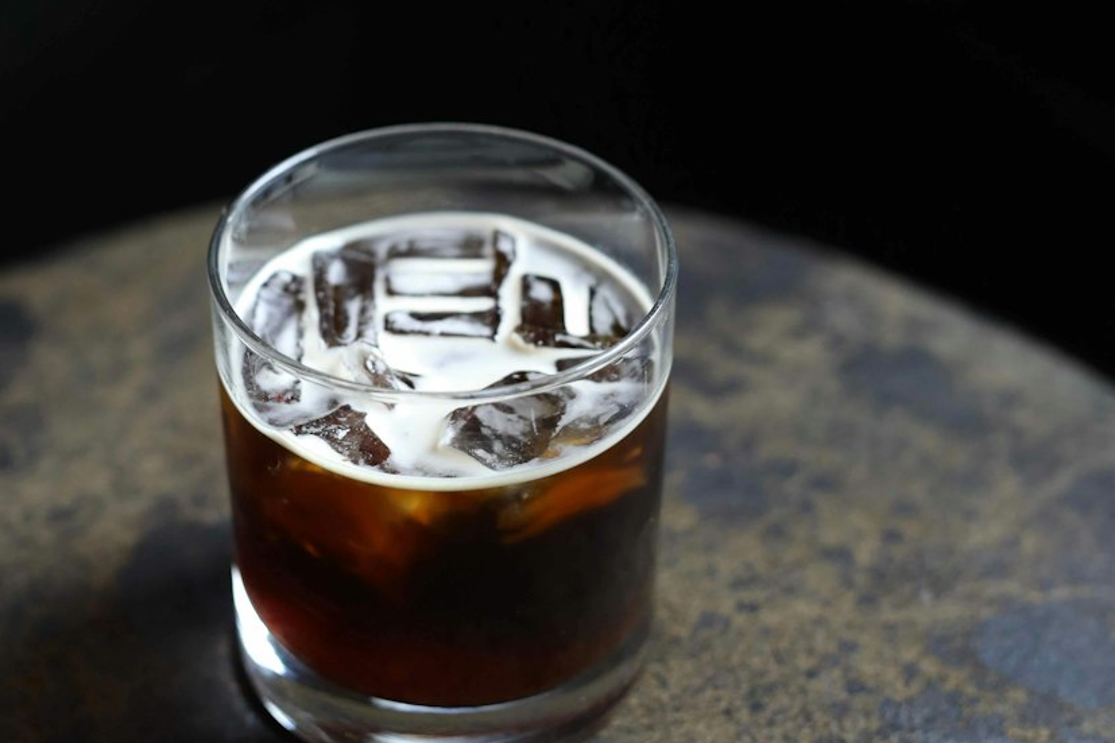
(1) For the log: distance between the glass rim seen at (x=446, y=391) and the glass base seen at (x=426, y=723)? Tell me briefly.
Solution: About 6.6 centimetres, straight-line.
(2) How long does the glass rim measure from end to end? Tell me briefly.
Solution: It comes to about 8.2 centimetres.
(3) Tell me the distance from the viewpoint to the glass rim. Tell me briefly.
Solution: Approximately 55.7 centimetres.
